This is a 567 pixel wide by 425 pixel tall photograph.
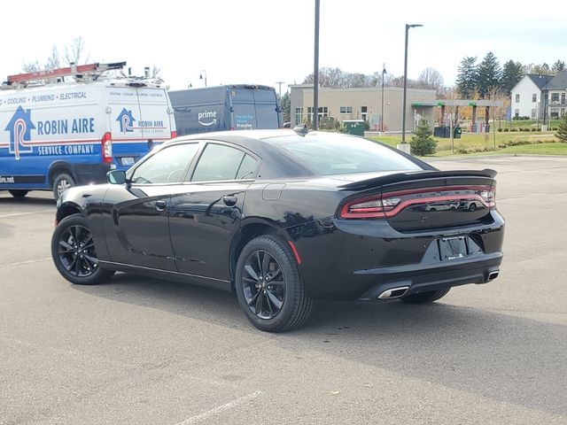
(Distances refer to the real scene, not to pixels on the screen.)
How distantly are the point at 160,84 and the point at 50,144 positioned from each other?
2.59 meters

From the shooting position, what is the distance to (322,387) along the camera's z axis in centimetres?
469

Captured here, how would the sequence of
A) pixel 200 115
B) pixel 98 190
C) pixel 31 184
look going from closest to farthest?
pixel 98 190
pixel 31 184
pixel 200 115

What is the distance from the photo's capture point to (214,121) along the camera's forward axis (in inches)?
952

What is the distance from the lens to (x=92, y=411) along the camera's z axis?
14.3 ft

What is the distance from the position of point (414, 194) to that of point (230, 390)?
78.9 inches

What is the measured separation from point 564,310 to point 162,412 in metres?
3.94

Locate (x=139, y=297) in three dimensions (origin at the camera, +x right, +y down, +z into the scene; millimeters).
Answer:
(-1358, 807, 7277)

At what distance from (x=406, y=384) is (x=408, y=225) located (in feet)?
4.25

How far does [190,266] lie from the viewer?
6.63m

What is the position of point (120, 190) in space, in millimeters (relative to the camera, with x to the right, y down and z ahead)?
(-1574, -209, 7426)

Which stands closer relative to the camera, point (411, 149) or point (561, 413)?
point (561, 413)

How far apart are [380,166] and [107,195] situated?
2.75 metres

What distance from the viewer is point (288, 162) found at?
6.18 m

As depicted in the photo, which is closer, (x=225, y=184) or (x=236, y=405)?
(x=236, y=405)

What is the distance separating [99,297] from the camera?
7.35 metres

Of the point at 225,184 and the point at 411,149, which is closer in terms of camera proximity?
the point at 225,184

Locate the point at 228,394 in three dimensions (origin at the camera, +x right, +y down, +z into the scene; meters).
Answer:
(-0.33, 1.08, 4.58)

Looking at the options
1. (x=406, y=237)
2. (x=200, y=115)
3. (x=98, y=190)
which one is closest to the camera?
(x=406, y=237)

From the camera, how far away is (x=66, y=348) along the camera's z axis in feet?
18.4

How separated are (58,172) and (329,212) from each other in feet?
37.7

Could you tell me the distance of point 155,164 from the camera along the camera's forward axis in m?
7.34

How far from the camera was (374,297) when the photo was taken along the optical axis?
5512 millimetres
